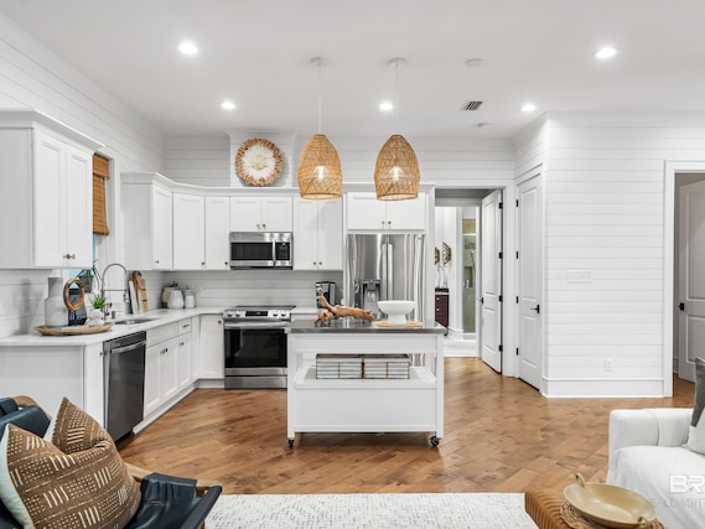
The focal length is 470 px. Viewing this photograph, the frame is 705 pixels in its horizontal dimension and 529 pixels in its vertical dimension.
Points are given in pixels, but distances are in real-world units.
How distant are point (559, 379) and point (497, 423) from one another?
126cm

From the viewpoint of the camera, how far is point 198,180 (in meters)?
6.15

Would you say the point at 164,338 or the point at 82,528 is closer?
the point at 82,528

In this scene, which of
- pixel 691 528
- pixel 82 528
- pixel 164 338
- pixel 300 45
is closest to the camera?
pixel 82 528

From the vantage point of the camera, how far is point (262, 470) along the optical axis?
3.24 m

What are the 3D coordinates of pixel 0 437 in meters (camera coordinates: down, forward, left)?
(0.62, 1.68, 1.25)

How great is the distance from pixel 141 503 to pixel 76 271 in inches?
114

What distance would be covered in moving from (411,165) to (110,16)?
7.52ft

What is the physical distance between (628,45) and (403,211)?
2770mm

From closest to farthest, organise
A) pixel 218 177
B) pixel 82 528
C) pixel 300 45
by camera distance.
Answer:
pixel 82 528
pixel 300 45
pixel 218 177

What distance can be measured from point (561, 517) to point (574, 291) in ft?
12.5

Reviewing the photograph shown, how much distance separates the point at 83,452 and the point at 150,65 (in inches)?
131

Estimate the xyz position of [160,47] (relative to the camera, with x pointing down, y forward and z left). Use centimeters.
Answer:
(-166, 362, 147)

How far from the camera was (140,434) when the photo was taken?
3.99 m

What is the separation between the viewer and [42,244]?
3.09 m

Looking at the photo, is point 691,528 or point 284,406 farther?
point 284,406

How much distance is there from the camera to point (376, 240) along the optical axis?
5.61 m

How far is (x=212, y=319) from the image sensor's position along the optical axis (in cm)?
553

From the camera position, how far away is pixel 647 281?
5065 millimetres

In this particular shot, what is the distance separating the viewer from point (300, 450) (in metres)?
3.58

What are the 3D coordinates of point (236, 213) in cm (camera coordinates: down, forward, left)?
(-62, 576, 142)

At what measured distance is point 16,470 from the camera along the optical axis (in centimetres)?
149
